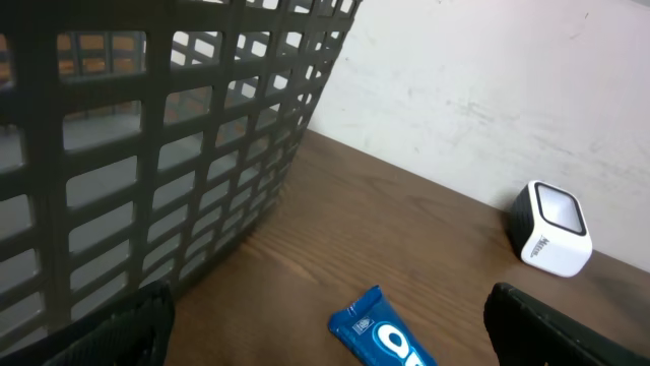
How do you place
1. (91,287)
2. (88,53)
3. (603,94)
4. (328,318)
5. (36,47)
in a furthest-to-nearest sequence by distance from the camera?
(603,94), (88,53), (328,318), (91,287), (36,47)

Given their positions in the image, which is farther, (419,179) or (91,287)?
(419,179)

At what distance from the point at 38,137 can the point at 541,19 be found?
57.9 cm

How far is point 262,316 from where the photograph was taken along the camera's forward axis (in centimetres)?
27.5

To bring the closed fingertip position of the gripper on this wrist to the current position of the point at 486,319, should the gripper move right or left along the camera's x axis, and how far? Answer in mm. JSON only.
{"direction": "right", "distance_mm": 47}

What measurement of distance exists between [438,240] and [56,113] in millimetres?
442

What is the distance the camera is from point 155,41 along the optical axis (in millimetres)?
103

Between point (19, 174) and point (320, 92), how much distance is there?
0.21 metres

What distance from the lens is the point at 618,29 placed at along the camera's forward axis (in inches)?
17.50

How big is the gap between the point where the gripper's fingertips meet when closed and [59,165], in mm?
88

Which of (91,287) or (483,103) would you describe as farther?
(483,103)

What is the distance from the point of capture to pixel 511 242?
0.51 m

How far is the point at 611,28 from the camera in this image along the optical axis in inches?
17.55

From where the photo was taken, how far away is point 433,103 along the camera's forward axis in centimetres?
55.4

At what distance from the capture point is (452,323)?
1.107ft

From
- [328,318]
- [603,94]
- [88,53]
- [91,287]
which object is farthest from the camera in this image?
[603,94]

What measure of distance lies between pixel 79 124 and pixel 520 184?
0.64 meters

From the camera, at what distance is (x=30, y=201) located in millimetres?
96

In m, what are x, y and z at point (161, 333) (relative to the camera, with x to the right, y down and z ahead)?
(-0.048, 0.044, 0.096)

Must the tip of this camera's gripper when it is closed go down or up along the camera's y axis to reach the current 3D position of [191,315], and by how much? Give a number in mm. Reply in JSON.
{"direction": "down", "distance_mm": 69}

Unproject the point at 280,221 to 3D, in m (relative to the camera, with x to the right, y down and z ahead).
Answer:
(-0.054, 0.043, 0.383)

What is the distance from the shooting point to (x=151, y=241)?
16.7 centimetres

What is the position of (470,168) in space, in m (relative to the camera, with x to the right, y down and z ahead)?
(0.255, -0.028, 0.584)

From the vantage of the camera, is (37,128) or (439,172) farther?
(439,172)

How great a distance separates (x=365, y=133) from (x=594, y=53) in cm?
35.5

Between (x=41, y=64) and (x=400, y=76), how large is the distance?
531 mm

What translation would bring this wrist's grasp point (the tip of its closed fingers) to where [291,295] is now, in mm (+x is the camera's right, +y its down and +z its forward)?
(-31, 69, 208)
